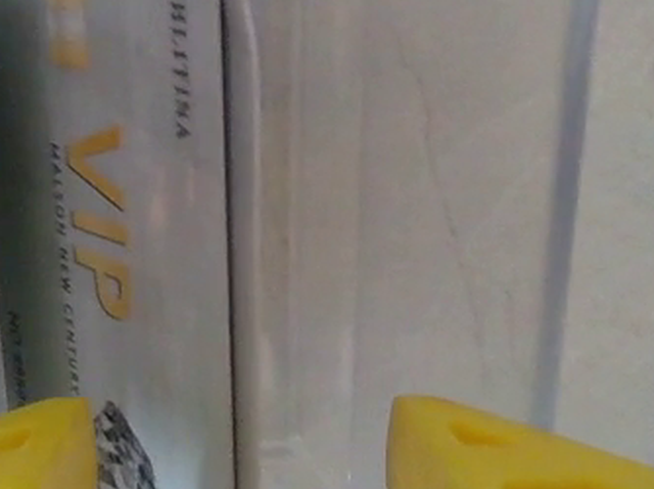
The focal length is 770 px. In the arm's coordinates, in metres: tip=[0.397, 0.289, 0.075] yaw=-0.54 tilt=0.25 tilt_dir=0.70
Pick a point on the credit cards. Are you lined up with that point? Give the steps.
Credit cards: pixel (130, 266)
Where the gripper would land: (239, 436)
Offset right in the image ≈ -0.013 m
Offset up in the image ≈ 0.018 m
Image right, in the arm's axes = (cos(yaw), sin(yaw)) = (cos(-0.54), sin(-0.54)) = (0.858, -0.514)
Image up, in the arm's axes = (-sin(yaw), cos(yaw)) = (0.514, 0.858)
Move = offset right × image right + offset up × image up = -0.013 × (0.858, -0.514) + 0.018 × (0.514, 0.858) = (-0.002, 0.022) m
Target = tip + move = (0.397, 0.289) + (-0.002, 0.022) = (0.395, 0.311) m
Length of the move = √((-0.002)² + 0.022²) = 0.022 m
Lined up (within 0.02 m)? 0.022 ≥ 0.02, so no
